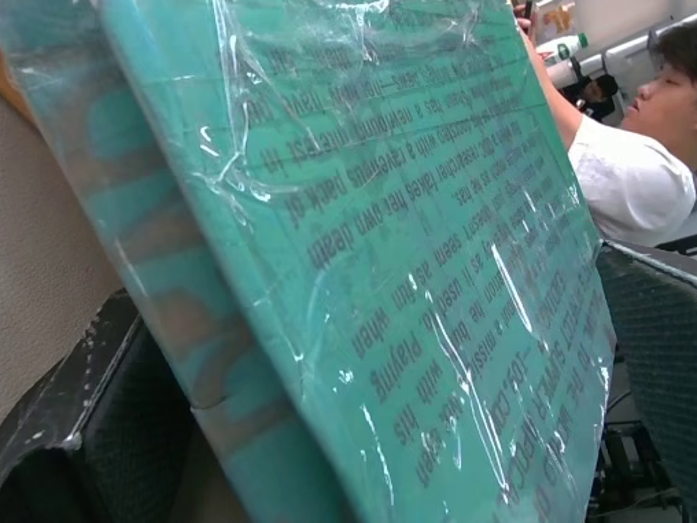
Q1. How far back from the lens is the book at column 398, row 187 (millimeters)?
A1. About 87 mm from the camera.

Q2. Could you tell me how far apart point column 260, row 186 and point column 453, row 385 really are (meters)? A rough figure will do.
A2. The distance is about 0.04 m.

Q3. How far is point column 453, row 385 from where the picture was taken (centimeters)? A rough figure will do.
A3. Depth: 8 cm.

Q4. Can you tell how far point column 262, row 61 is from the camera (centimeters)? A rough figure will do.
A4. Around 7 cm.

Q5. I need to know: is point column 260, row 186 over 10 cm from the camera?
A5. nope

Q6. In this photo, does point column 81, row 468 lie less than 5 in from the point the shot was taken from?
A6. yep

